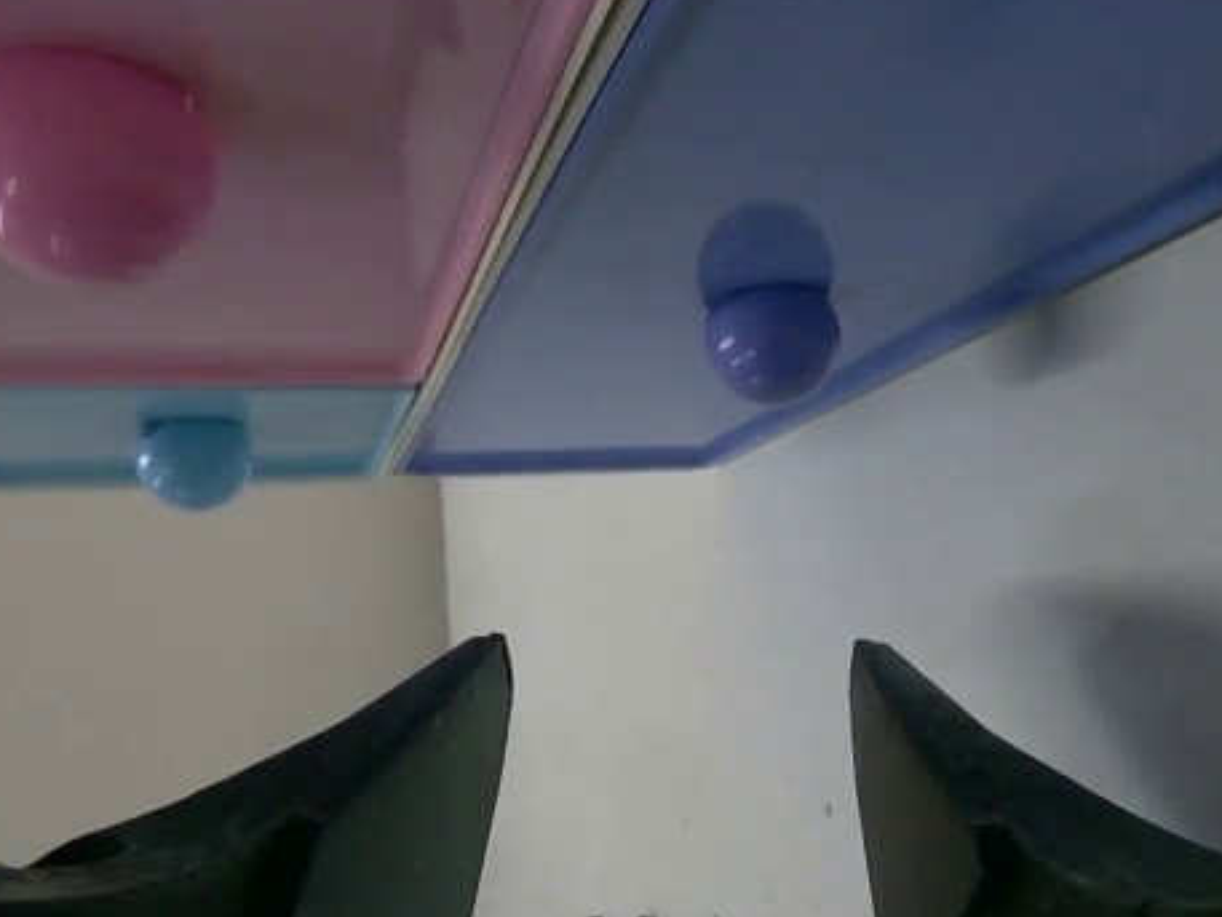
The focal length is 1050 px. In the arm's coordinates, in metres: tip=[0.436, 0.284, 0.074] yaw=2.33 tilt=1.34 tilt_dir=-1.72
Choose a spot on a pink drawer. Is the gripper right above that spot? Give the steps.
Pink drawer: at (367, 46)
Spot straight below the gripper: (993, 653)
Offset right in the image ≈ 0.055 m (measured parallel to the ground, though from here the point appears left of the landing spot)
Offset up in the image ≈ 0.057 m
Image right, in the arm's axes = (cos(yaw), sin(yaw)) = (cos(2.33), sin(2.33)) = (-0.688, 0.725)
Image up, in the arm's axes = (-sin(yaw), cos(yaw)) = (-0.725, -0.688)
Move = offset right · image right + offset up · image up = 0.055 · (-0.688, 0.725) + 0.057 · (-0.725, -0.688) = (-0.079, 0.001) m
Goal = tip + move = (0.436, 0.284) + (-0.079, 0.001) = (0.357, 0.285) m
Distance to move = √((-0.079)² + 0.001²) = 0.079 m
Lined up (within 0.02 m)? 0.079 ≥ 0.02, so no
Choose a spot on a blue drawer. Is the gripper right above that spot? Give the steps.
Blue drawer: at (934, 110)
Spot straight below the gripper: (993, 653)
Offset right in the image ≈ 0.055 m (measured parallel to the ground, though from here the point appears left of the landing spot)
Offset up in the image ≈ 0.059 m
Image right, in the arm's axes = (cos(yaw), sin(yaw)) = (cos(2.33), sin(2.33)) = (-0.688, 0.725)
Image up, in the arm's axes = (-sin(yaw), cos(yaw)) = (-0.725, -0.688)
Move = offset right · image right + offset up · image up = 0.055 · (-0.688, 0.725) + 0.059 · (-0.725, -0.688) = (-0.081, -0.001) m
Goal = tip + move = (0.436, 0.284) + (-0.081, -0.001) = (0.355, 0.283) m
Distance to move = √((-0.081)² + (-0.001)²) = 0.081 m
Lined up (within 0.02 m)? 0.081 ≥ 0.02, so no
